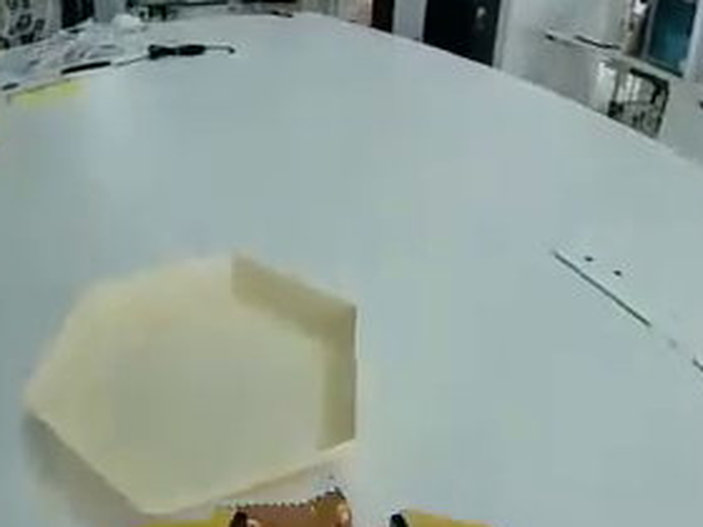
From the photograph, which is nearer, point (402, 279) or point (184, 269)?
point (184, 269)

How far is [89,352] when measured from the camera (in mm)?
322

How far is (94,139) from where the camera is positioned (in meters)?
0.675

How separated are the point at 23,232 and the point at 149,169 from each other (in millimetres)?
180

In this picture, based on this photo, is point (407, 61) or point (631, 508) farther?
point (407, 61)

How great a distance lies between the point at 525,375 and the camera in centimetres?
36.4

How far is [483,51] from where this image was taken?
8.854 feet

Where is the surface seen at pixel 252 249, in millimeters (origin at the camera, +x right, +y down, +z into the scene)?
(-89, -13, 470)

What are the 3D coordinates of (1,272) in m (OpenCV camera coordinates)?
(-0.317, 0.005, 0.406)

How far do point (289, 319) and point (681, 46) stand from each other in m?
2.338

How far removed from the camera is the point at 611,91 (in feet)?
10.750

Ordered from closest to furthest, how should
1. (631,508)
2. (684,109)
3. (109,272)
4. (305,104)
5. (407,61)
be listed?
(631,508) < (109,272) < (305,104) < (407,61) < (684,109)

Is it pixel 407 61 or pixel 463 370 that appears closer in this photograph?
pixel 463 370

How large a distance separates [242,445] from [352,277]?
19.3cm

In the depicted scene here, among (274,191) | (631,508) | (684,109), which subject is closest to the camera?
(631,508)

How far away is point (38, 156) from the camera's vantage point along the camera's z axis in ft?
2.042

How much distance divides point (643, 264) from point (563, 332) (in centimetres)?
18.6

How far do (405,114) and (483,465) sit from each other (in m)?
0.656

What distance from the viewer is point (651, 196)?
0.681 meters

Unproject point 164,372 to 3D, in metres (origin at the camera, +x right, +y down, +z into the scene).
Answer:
(-0.123, 0.072, 0.329)

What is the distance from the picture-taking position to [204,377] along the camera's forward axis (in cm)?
33.1

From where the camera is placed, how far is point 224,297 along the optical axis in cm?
39.7

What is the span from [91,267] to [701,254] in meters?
0.671
